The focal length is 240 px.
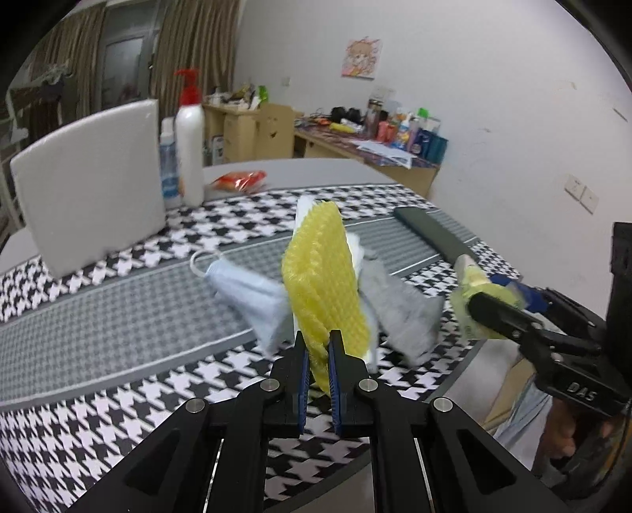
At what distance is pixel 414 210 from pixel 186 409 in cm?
43.2

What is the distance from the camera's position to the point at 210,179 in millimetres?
382

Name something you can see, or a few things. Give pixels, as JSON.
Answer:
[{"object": "yellow foam net", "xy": [322, 272]}]

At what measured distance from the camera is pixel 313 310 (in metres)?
0.10

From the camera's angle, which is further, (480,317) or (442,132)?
(442,132)

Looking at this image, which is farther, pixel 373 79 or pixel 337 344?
pixel 373 79

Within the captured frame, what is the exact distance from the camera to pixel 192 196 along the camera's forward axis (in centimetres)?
29.4

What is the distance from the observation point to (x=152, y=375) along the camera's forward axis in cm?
13.7

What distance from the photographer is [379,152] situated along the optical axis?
809 millimetres

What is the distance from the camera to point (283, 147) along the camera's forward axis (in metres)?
1.02

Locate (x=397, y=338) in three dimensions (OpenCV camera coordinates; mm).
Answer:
(64, 51, 183)

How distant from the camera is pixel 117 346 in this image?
0.467ft

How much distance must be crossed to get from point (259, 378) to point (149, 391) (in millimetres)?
85

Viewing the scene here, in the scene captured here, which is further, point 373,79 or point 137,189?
point 373,79

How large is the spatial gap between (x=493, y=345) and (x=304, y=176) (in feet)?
1.41

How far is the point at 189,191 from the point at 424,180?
41.44 inches

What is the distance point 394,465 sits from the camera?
0.04 metres

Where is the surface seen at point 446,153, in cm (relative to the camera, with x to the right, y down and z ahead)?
(62.7, -58.9, 95.6)
